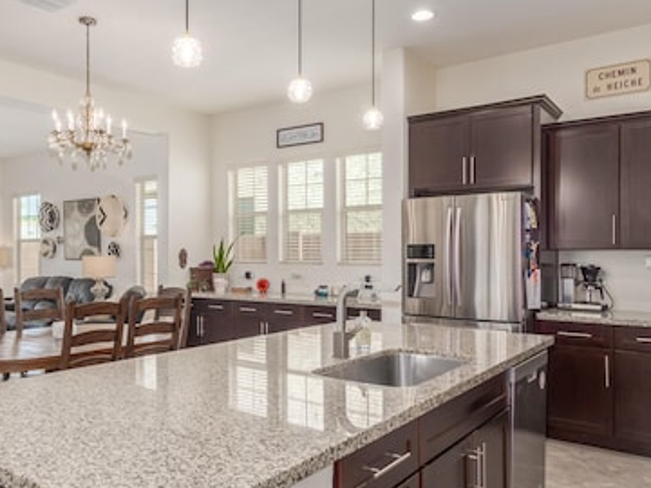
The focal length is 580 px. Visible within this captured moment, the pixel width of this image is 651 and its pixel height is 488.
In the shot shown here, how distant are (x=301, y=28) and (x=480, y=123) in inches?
59.3

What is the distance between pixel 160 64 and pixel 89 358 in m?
2.82

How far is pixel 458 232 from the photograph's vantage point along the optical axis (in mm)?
4345

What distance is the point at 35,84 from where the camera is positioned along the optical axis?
4.88m

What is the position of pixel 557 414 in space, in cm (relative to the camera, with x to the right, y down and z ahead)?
(158, 117, 420)

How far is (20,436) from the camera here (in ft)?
4.24

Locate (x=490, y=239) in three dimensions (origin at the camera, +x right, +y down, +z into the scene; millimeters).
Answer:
(1136, -32, 4203)

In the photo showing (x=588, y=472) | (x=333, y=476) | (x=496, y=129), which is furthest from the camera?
(x=496, y=129)

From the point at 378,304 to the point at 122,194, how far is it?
427cm

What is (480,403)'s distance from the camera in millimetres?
2141

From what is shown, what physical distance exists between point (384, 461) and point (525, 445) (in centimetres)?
132

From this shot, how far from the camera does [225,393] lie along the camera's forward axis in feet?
5.73

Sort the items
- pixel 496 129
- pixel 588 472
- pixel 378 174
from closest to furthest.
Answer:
1. pixel 588 472
2. pixel 496 129
3. pixel 378 174

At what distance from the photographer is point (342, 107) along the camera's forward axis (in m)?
5.90

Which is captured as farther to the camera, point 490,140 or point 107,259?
point 107,259

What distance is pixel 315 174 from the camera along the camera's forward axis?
614cm

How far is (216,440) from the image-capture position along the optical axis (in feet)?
4.29

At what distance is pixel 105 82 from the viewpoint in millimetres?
5362

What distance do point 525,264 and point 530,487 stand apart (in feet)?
5.75

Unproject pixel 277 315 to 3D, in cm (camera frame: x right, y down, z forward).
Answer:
(-47, 68, 558)

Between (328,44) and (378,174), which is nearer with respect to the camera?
(328,44)

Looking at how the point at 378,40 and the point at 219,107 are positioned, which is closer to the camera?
the point at 378,40

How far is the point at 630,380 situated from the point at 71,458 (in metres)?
3.74
